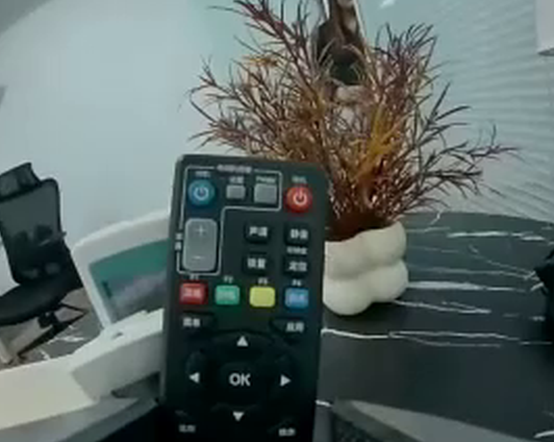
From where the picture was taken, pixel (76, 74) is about 2202 millimeters away.
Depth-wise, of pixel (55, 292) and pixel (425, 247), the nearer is pixel (425, 247).
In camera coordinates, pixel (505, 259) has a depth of 338 millimeters.
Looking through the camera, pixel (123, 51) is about 2149 millimeters away.
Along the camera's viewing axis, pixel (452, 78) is 698 millimeters out.
